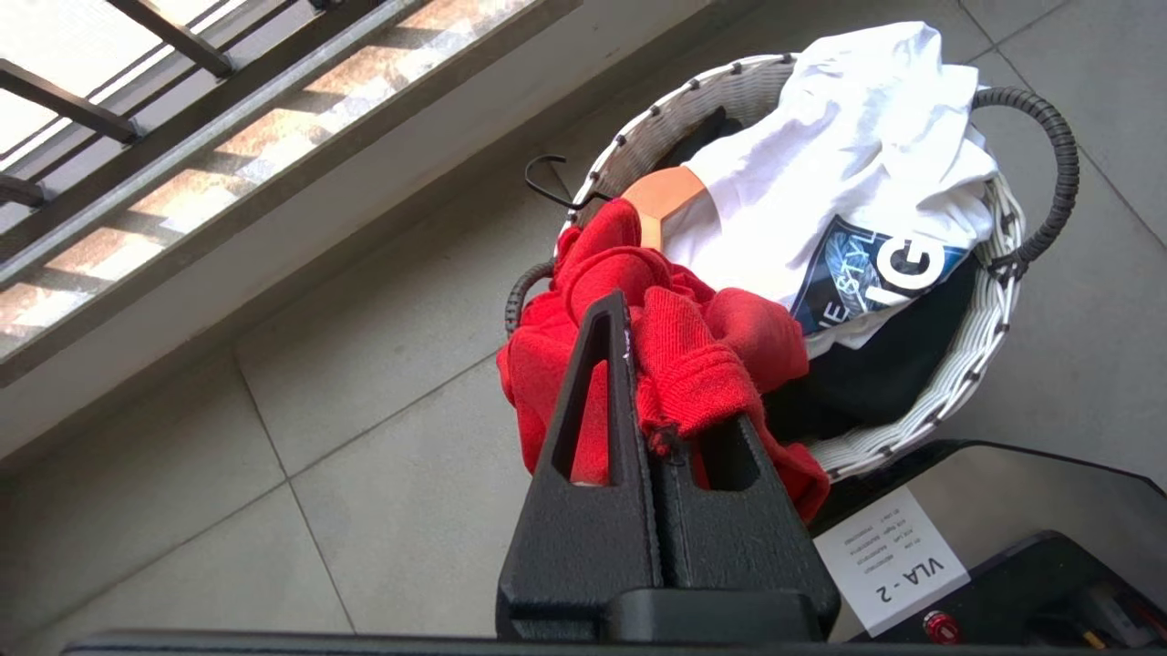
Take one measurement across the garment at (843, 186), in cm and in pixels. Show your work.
Actual size ≈ 18.2 cm
Edges: (773, 112), (935, 283)
Size in the image = √((935 − 773)² + (283 − 112)²) = 236 px
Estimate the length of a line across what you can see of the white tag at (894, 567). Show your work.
Actual size ≈ 9.5 cm
Edges: (861, 511), (920, 610)
Size in the image = √((920 − 861)² + (610 − 511)²) = 115 px
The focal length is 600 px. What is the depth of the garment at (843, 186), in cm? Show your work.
Depth = focal length × actual size / size in the image = 600 × 18.2 / 236 = 46.3 cm
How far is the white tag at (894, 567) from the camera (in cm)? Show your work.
Depth = focal length × actual size / size in the image = 600 × 9.5 / 115 = 49.6 cm
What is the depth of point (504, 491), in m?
0.835
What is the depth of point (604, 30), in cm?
70.9
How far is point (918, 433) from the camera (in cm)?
44.1
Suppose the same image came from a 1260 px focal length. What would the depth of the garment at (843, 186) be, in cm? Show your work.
Depth = focal length × actual size / size in the image = 1260 × 18.2 / 236 = 97.2 cm
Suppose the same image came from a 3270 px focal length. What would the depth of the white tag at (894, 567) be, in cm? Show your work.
Depth = focal length × actual size / size in the image = 3270 × 9.5 / 115 = 270.1 cm
